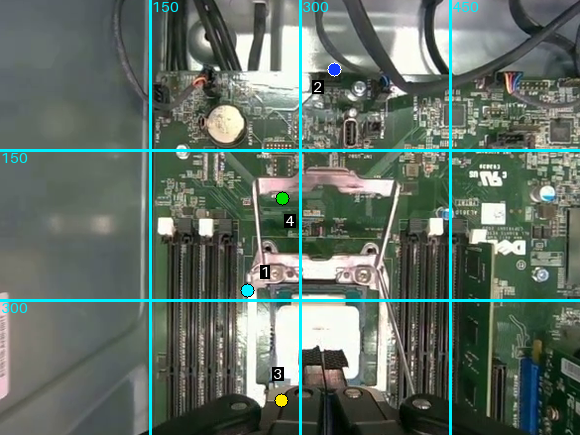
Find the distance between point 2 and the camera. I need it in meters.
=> about 0.226m
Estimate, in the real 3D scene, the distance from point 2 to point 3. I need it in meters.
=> about 0.181m
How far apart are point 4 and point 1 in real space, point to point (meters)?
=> about 0.054m
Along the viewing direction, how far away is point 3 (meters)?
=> about 0.113m
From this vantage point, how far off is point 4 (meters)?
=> about 0.216m
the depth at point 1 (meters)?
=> about 0.216m
